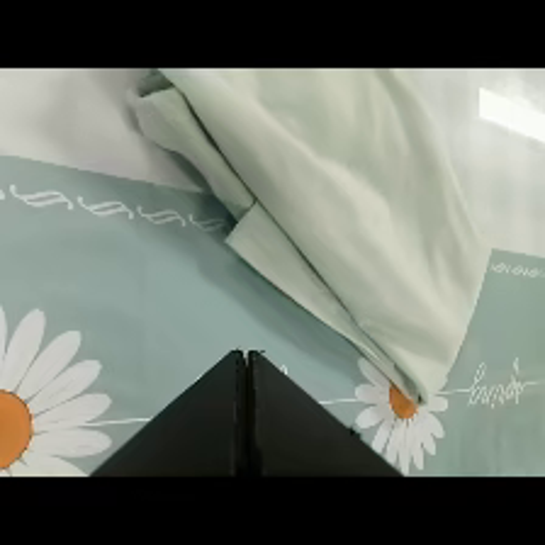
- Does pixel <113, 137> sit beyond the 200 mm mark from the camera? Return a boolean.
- true
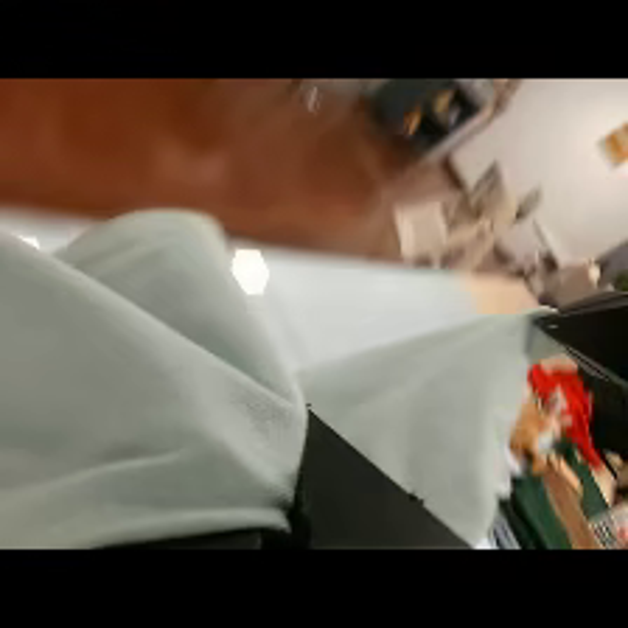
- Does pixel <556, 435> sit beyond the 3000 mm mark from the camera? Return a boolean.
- false
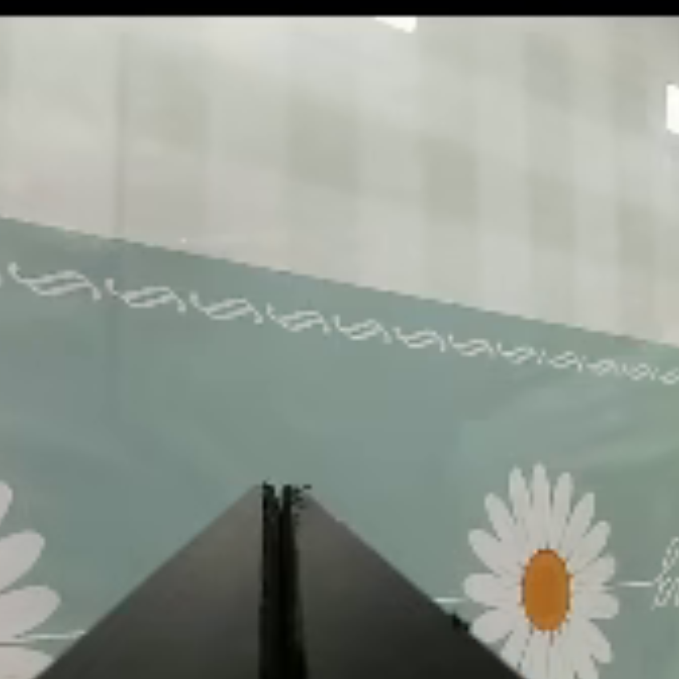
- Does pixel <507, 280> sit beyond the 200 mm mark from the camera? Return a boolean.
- true
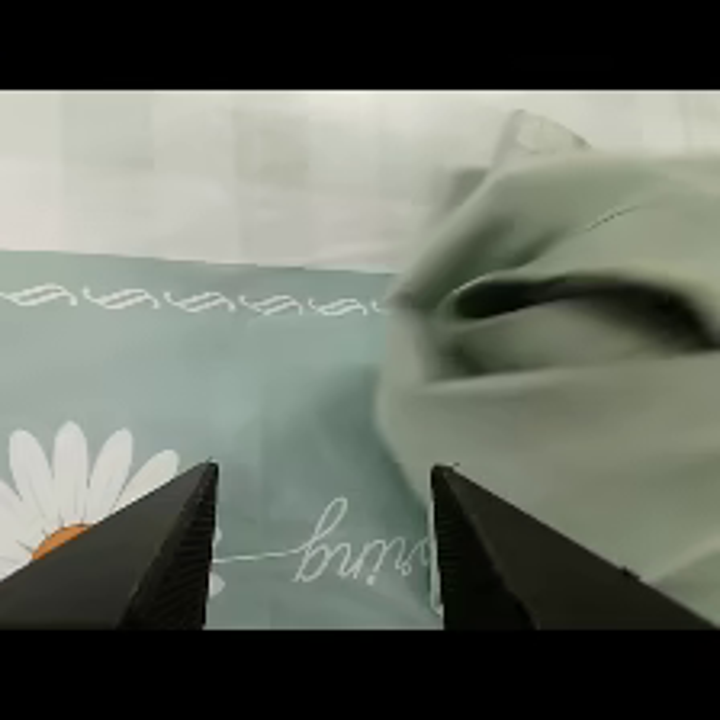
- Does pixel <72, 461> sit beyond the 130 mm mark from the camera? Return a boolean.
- true
